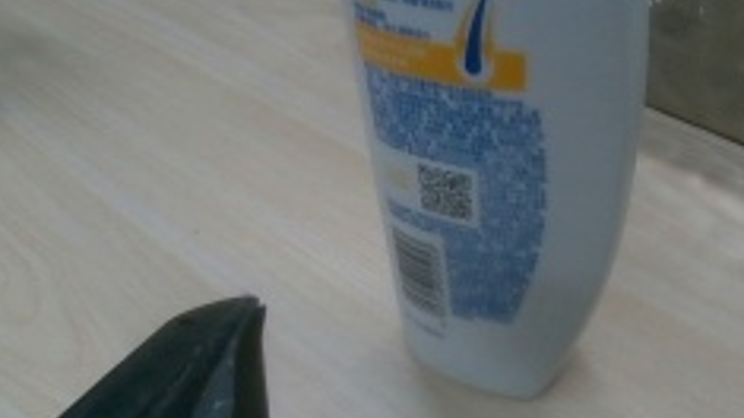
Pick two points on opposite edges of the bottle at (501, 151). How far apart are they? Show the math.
Physical span ≈ 5.5 cm
Edge pixels: (371, 151), (634, 151)
Span in the image = 634 − 371 = 263 px
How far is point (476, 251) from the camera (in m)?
0.15
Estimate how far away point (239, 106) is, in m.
0.31
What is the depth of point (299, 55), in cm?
33.4
